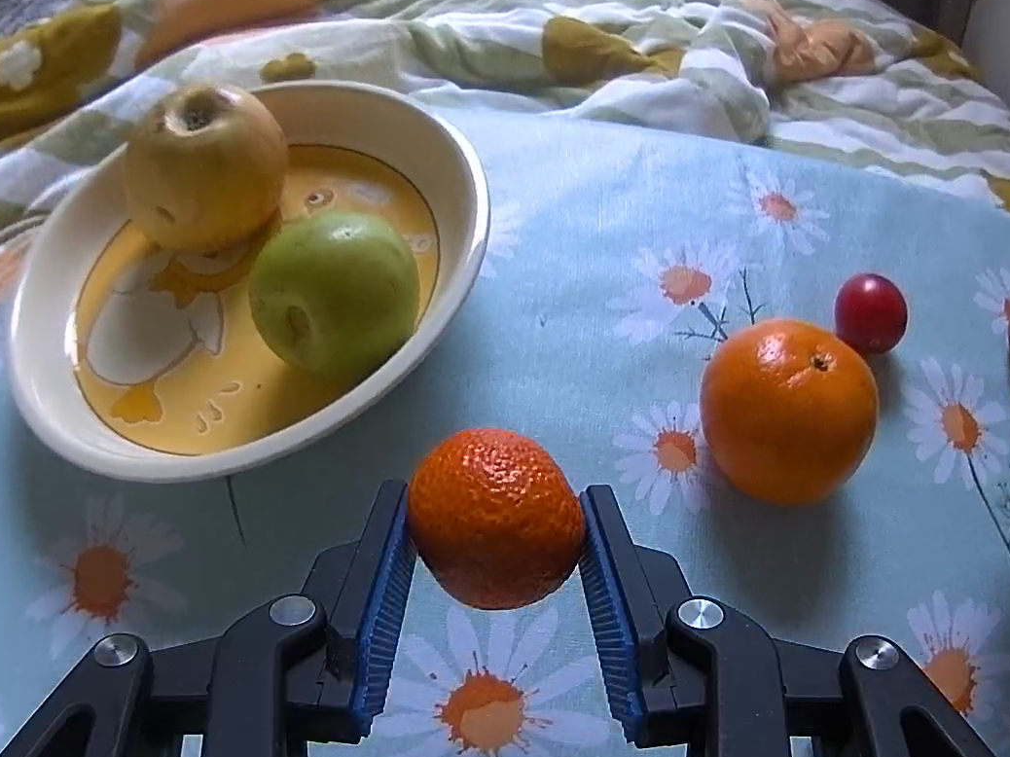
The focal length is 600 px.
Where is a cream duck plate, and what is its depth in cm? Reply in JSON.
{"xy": [54, 424], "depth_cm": 15.6}
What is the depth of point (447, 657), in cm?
15.3
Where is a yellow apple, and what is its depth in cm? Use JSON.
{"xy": [205, 166], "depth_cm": 19.5}
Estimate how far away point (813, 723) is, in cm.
6.1
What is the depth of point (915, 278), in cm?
23.5
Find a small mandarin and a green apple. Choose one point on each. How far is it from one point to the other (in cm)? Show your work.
Small mandarin: at (494, 517), depth: about 10.0 cm
Green apple: at (334, 293), depth: about 16.4 cm
Difference across the image: about 6.3 cm
Depth difference = 16.4 - 10.0 = 6.4 cm
Distance = sqrt(difference across the image^2 + depth difference^2) = sqrt(6.3^2 + 6.4^2) = 9.0 cm
